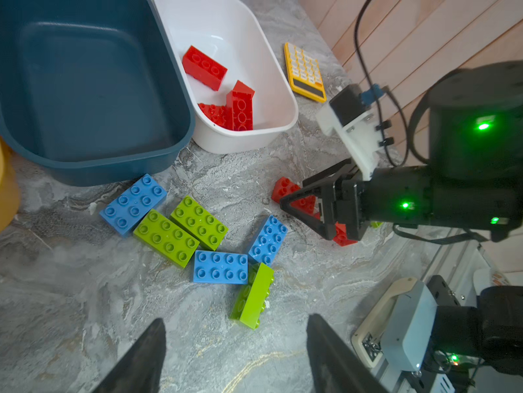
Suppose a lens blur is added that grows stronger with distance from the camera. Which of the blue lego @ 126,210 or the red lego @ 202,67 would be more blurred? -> the red lego
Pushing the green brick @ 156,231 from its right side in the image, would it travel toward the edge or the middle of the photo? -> the edge
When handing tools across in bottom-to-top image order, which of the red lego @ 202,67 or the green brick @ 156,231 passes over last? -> the red lego
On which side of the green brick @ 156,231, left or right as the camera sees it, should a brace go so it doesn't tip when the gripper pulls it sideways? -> right
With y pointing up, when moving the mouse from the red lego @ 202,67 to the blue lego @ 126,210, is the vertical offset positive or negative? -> negative
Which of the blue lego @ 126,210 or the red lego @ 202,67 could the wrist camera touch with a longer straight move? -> the red lego
